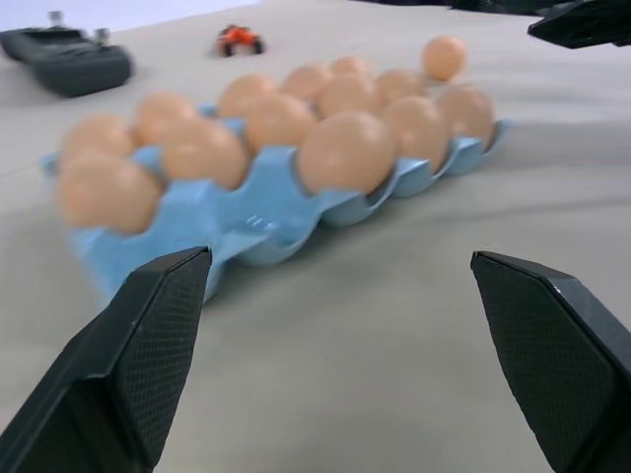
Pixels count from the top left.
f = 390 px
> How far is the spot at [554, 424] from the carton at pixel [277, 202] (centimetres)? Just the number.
14.8
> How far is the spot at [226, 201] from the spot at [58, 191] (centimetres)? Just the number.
7.1
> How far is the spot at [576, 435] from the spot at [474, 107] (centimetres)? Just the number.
20.9
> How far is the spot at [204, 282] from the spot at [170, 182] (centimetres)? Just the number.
10.0
